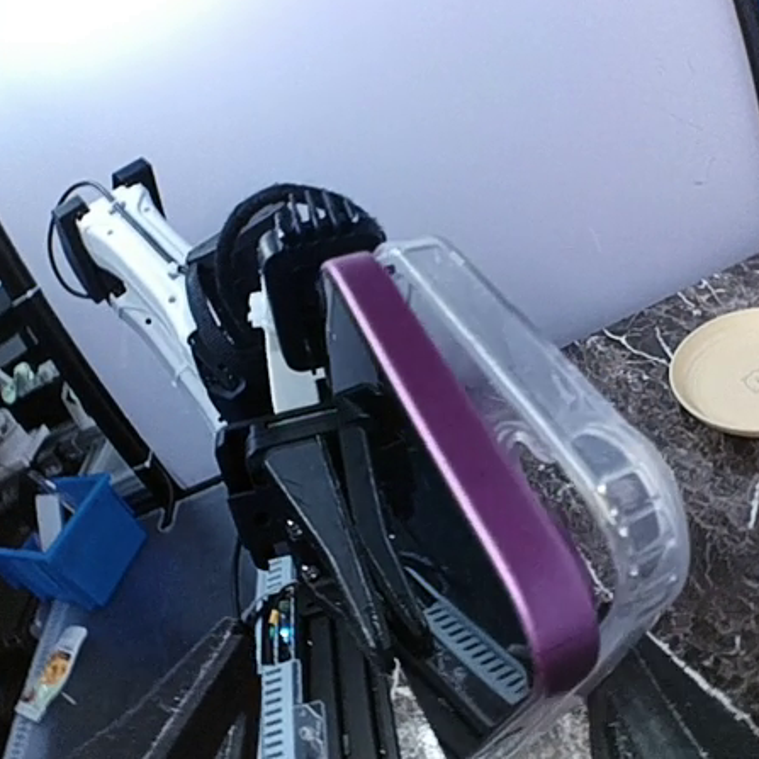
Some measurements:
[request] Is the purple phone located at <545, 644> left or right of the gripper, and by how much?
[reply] right by 1.1 cm
